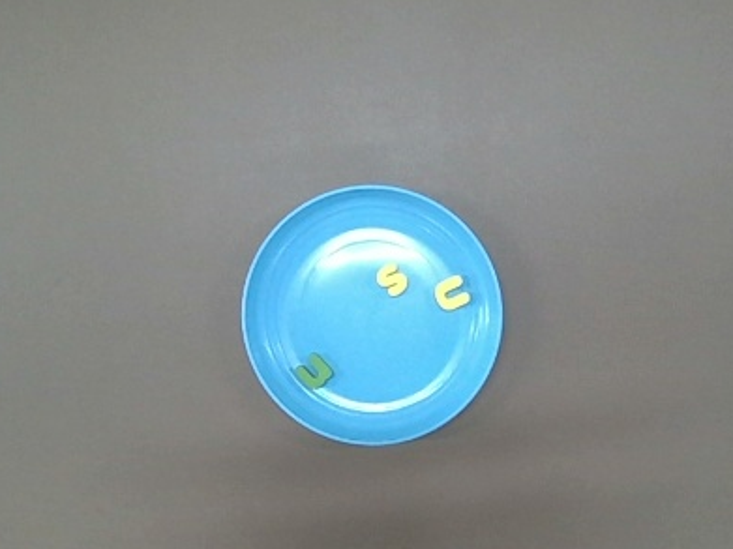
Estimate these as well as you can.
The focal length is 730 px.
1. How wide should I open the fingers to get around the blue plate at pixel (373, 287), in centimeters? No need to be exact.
approx. 20 centimeters
